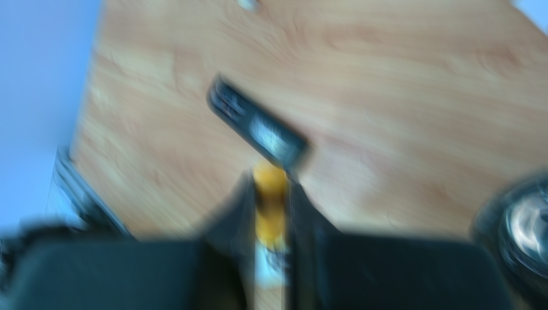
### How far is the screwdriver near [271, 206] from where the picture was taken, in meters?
From the viewpoint of this photo, the screwdriver near [271, 206] is 0.131 meters away.

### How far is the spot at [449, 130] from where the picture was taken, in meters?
The spot at [449, 130] sits 0.204 meters from the camera.

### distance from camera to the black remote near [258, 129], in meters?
Relative to the camera, the black remote near [258, 129] sits at a depth of 0.292 meters.

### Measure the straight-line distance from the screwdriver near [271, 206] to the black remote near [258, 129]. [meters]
The distance of the screwdriver near [271, 206] from the black remote near [258, 129] is about 0.170 meters.

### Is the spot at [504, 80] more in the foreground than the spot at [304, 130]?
Yes.

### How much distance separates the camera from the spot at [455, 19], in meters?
The scene depth at the spot at [455, 19] is 0.204 meters.

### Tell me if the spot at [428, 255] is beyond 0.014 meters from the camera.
Yes.

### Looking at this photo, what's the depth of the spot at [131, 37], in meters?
The spot at [131, 37] has a depth from the camera of 0.497 meters.

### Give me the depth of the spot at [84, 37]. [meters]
The camera sees the spot at [84, 37] at a depth of 0.603 meters.

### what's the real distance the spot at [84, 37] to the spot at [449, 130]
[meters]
The straight-line distance between the spot at [84, 37] and the spot at [449, 130] is 0.714 meters.

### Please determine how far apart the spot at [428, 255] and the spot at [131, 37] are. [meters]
The actual distance between the spot at [428, 255] and the spot at [131, 37] is close to 0.582 meters.

